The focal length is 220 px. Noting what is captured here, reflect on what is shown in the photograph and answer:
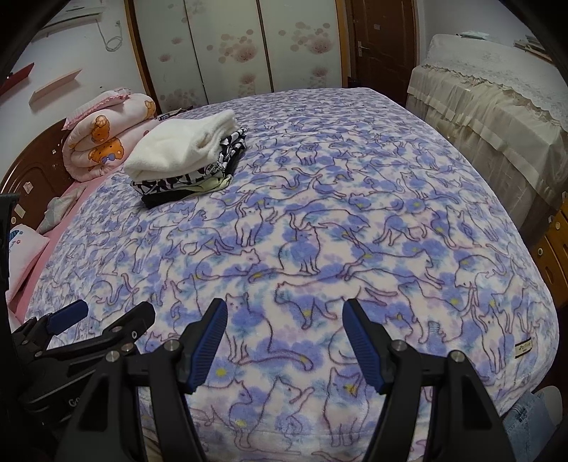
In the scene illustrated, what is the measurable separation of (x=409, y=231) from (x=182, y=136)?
1.913ft

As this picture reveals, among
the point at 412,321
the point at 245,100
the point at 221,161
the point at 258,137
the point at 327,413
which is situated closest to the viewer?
the point at 327,413

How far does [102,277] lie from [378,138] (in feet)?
2.75

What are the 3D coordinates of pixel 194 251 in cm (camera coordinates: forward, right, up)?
(37.2, -16.4, -1.3)

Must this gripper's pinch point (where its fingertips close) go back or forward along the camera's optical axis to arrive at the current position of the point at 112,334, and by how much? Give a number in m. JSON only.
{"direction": "back", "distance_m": 0.047}

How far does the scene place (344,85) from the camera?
1663 mm

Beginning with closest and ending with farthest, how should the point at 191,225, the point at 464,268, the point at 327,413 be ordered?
the point at 327,413, the point at 464,268, the point at 191,225

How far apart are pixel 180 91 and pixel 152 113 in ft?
3.28

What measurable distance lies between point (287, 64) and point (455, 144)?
1633 mm

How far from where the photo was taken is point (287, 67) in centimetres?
157.3

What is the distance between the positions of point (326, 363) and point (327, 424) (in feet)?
0.26

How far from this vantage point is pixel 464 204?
1.173ft

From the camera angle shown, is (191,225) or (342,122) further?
(342,122)

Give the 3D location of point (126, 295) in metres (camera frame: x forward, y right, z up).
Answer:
(0.325, -0.300, -0.096)

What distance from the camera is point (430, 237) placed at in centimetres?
32.5

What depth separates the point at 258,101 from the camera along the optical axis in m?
1.15

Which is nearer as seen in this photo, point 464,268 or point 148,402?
point 148,402

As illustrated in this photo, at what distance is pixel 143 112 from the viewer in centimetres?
100.2

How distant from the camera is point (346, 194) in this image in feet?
1.40

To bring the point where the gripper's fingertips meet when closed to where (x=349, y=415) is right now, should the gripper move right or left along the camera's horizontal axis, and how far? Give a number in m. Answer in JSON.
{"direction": "right", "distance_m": 0.073}

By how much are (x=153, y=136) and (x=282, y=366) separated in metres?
0.63

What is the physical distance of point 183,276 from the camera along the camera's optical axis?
13.42 inches

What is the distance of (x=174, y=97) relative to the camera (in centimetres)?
178.8

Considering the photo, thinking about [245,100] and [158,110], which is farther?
[158,110]

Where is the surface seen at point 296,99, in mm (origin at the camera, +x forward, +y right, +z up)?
(1070, 67, 849)

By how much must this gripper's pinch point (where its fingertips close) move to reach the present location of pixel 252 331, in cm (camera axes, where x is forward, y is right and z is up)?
(13.8, -4.3, -7.7)

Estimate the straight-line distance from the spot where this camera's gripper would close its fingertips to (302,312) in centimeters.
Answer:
15.8
